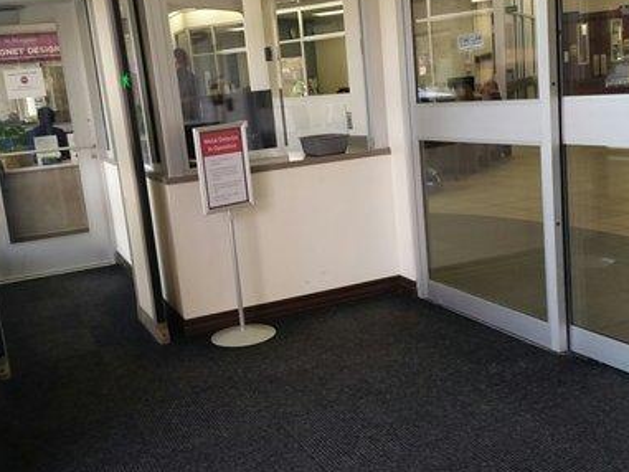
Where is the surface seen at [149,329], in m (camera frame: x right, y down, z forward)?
(-1.01, 0.57, 4.64)

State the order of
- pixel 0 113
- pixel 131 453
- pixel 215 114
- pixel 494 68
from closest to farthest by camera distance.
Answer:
1. pixel 131 453
2. pixel 494 68
3. pixel 215 114
4. pixel 0 113

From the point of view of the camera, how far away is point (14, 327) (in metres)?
5.03

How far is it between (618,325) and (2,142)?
4.88m

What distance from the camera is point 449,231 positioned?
15.4 feet

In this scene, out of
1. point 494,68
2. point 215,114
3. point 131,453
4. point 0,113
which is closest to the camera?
point 131,453

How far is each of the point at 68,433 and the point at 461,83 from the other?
272 centimetres

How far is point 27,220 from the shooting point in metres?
6.39

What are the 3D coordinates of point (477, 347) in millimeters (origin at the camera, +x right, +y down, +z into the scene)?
(845, 576, 3938)

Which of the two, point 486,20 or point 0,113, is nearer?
point 486,20

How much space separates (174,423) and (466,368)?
4.60ft

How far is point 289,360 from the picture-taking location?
399 cm

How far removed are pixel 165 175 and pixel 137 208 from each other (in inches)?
9.8

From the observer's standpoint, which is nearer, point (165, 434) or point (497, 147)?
point (165, 434)

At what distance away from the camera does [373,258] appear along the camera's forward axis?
4988 millimetres

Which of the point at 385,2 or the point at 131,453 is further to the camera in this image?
the point at 385,2

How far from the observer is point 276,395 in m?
3.57

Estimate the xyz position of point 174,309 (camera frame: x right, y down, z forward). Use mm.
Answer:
(-862, 451, 4648)

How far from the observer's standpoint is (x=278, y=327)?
455 centimetres

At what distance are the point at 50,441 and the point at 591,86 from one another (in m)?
2.84

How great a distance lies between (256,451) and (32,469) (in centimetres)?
91

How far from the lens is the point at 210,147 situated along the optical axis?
4.16 meters

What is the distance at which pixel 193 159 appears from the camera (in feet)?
14.8
